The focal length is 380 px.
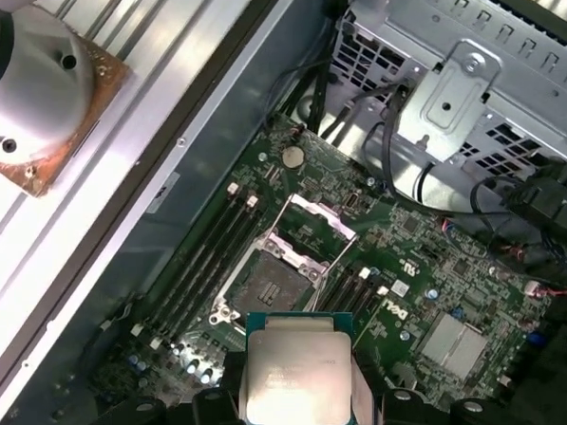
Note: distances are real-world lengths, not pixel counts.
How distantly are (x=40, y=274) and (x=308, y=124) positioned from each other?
0.296 m

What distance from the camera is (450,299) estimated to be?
337 mm

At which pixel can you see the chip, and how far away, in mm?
(296, 375), 151 mm

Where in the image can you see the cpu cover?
(320, 214)

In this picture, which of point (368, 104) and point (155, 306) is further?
point (368, 104)

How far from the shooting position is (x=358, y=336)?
33.2cm

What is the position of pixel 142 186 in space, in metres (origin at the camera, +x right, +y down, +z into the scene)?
(-0.072, -0.013, 0.193)

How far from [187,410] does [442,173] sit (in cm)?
32.5

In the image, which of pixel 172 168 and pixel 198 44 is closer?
pixel 172 168

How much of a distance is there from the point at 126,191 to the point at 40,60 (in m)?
0.200

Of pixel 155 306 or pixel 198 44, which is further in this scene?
pixel 198 44

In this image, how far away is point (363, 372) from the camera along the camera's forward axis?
0.429 feet

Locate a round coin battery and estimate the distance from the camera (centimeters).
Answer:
(292, 157), 34.1 centimeters

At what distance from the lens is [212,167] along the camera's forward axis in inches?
11.52

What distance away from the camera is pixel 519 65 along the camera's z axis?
0.886 ft

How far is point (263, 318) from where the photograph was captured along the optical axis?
15.7cm

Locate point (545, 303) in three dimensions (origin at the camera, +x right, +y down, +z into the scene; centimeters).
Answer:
(23.5, 8.1, 33.7)

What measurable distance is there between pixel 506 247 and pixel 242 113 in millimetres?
260

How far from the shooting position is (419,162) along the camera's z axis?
36.1cm

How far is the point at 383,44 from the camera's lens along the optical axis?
10.92 inches
